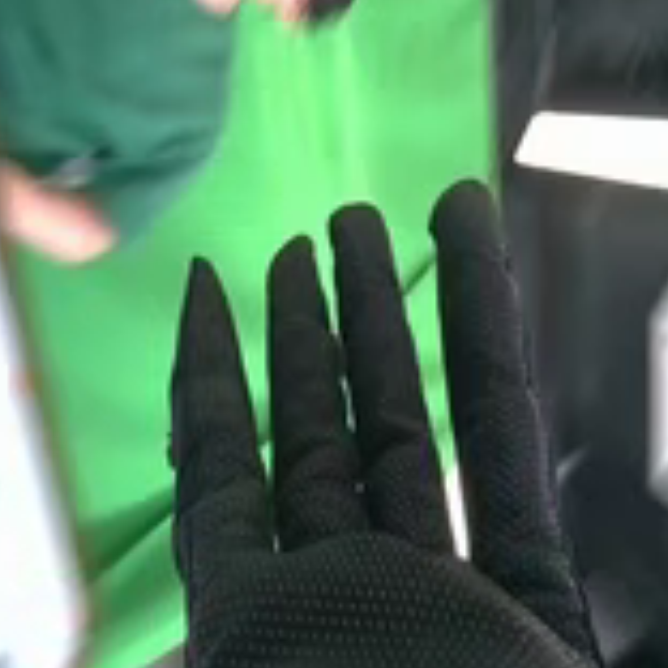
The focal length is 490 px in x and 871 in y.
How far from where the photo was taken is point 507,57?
2797 mm

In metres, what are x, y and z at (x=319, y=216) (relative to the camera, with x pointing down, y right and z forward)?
(-0.202, -0.044, 1.493)

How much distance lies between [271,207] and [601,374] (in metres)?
1.876

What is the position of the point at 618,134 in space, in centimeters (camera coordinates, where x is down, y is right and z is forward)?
(-49.0, 124.6, 206.3)

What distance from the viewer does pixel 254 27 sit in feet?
4.607

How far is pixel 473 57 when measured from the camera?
150.2 centimetres

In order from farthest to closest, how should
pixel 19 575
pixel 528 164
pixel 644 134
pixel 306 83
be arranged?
pixel 528 164, pixel 644 134, pixel 306 83, pixel 19 575

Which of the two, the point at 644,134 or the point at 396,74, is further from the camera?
the point at 644,134

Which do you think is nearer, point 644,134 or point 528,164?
point 644,134

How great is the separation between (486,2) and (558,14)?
126.1 centimetres

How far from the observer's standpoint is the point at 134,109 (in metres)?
0.877

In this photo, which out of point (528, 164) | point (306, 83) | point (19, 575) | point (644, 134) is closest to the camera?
point (19, 575)

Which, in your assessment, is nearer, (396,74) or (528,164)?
(396,74)

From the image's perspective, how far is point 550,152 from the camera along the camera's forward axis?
8.195 ft

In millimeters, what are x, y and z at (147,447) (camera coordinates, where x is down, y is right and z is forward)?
(194, -561, 1480)

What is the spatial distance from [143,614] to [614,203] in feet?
7.224

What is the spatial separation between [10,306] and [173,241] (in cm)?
101.2

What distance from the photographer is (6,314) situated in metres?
0.435

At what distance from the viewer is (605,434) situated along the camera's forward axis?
8.152ft

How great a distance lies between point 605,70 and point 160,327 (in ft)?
6.845

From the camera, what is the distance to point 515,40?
271.9 centimetres

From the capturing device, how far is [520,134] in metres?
2.809

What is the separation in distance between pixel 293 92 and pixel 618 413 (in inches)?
75.72
